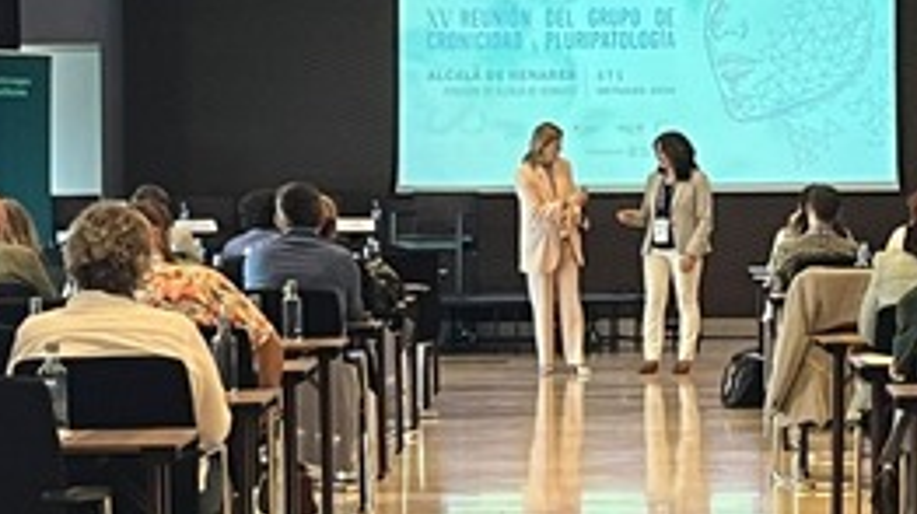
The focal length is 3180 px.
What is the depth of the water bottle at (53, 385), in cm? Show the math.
Endpoints: (45, 348), (67, 426)
Actual size ≈ 19.5 cm
Size in the image = √((67 − 45)² + (426 − 348)²) = 81 px
Distance = focal length × actual size / size in the image = 3180 × 19.5 / 81 = 765.6 cm
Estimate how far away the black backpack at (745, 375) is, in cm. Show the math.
Endpoints: (742, 350), (742, 409)
Actual size ≈ 30.8 cm
Size in the image = 409 − 350 = 59 px
Distance = focal length × actual size / size in the image = 3180 × 30.8 / 59 = 1660.1 cm
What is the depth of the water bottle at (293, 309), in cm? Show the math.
Endpoints: (290, 279), (292, 339)
Actual size ≈ 21.1 cm
Size in the image = √((292 − 290)² + (339 − 279)²) = 60 px
Distance = focal length × actual size / size in the image = 3180 × 21.1 / 60 = 1118.3 cm
